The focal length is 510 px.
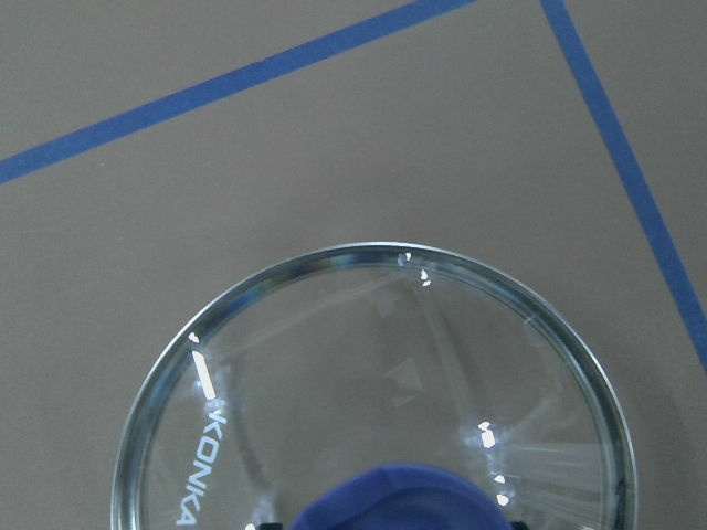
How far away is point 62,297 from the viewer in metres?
0.224

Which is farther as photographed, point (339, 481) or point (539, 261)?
point (539, 261)

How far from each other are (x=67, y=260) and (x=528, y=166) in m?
0.208

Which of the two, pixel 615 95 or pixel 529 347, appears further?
pixel 615 95

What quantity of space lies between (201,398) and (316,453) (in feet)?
0.169

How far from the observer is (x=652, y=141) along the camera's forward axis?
23.0 centimetres

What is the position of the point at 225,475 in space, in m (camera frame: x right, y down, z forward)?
(-0.051, 0.083, 0.204)

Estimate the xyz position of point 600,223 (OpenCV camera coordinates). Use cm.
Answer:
(11.0, -1.9, 22.8)

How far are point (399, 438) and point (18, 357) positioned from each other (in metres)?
0.168

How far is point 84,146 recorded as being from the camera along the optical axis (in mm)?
228

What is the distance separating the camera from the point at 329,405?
0.211 m

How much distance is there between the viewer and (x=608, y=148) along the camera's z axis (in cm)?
23.0

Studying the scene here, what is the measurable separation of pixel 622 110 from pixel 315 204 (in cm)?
14.5

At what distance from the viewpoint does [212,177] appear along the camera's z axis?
0.228m

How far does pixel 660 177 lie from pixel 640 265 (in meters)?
0.041

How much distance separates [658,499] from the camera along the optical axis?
0.221 m

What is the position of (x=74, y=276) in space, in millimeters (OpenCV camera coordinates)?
(-122, 4, 224)

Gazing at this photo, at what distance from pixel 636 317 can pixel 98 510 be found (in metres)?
0.248

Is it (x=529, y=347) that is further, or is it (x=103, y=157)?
(x=103, y=157)

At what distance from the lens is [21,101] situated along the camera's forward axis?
0.750ft

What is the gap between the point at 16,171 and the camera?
227mm
